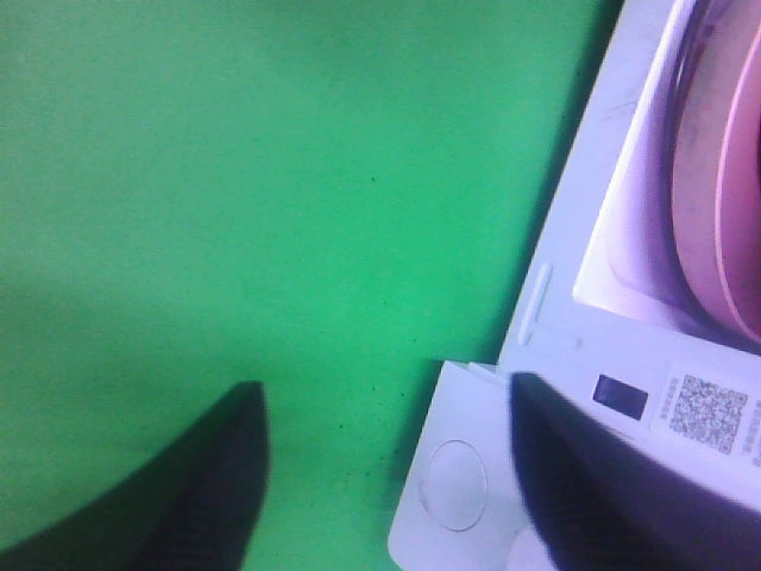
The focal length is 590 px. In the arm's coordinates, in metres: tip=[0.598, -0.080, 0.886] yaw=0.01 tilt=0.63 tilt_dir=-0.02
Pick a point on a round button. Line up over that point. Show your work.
Round button: pixel (453, 488)
Going straight down, the gripper lands at: (180, 254)
Gap right in the picture ≈ 0.076 m
Gap up in the picture ≈ -0.096 m
Picture right, in the arm's axes = (cos(yaw), sin(yaw)) = (cos(0.01), sin(0.01)) = (1.000, 0.010)
Picture up, in the arm's axes = (-sin(yaw), cos(yaw)) = (-0.010, 1.000)
Move = gap right × picture right + gap up × picture up = 0.076 × (1.000, 0.010) + (-0.096) × (-0.010, 1.000) = (0.077, -0.095) m
New position = tip + move = (0.598, -0.080) + (0.077, -0.095) = (0.675, -0.175) m
Length of the move = √(0.077² + (-0.095)²) = 0.122 m
Lined up before the move (within 0.02 m)? 0.122 ≥ 0.02, so no
